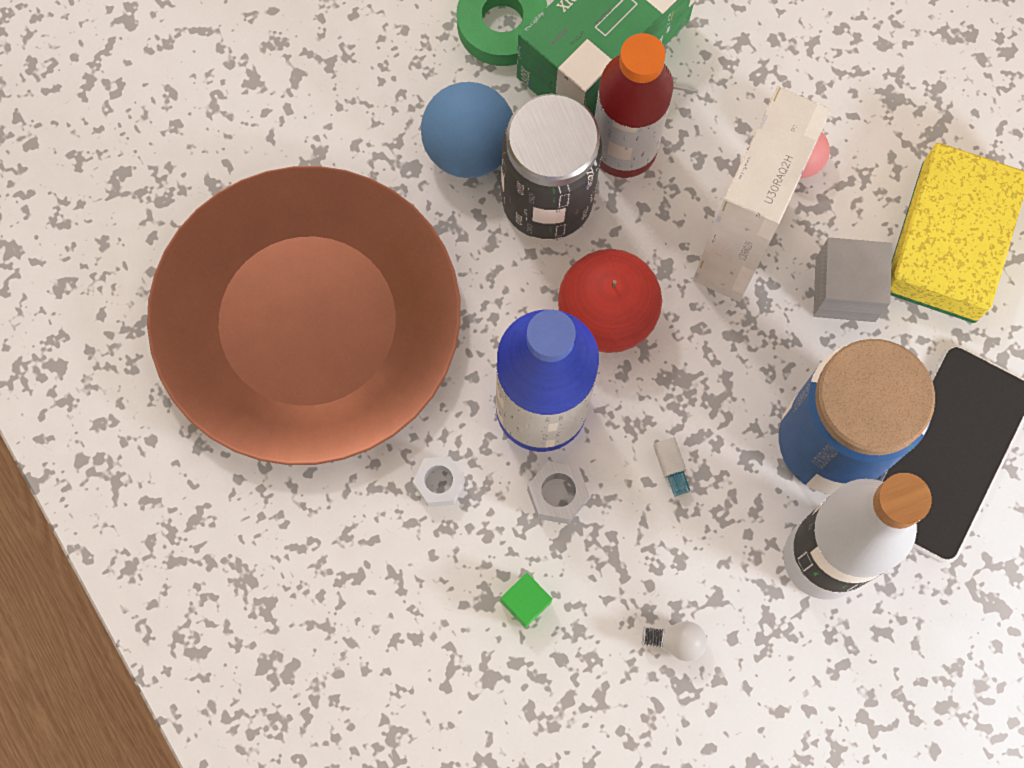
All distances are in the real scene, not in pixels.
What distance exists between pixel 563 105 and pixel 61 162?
1.289 ft

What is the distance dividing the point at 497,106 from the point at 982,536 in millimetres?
466

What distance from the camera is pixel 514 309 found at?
120.3cm

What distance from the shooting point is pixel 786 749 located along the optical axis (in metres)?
1.125

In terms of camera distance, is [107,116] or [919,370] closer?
[919,370]

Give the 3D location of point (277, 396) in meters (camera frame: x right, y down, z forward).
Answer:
(-0.170, 0.009, 1.180)

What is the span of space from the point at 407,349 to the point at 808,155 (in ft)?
1.060

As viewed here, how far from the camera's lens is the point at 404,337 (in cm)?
118.9

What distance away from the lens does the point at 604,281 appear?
1.137 metres

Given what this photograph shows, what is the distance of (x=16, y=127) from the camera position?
1.234m

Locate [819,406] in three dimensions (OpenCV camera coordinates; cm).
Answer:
(19.9, 1.5, 104.9)

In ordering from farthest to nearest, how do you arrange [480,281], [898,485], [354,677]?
[480,281] → [354,677] → [898,485]

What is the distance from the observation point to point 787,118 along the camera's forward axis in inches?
41.77

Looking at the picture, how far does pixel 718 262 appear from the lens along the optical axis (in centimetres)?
115.2

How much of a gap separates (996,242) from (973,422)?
132mm

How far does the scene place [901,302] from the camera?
3.965 feet

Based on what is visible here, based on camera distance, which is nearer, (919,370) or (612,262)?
(919,370)
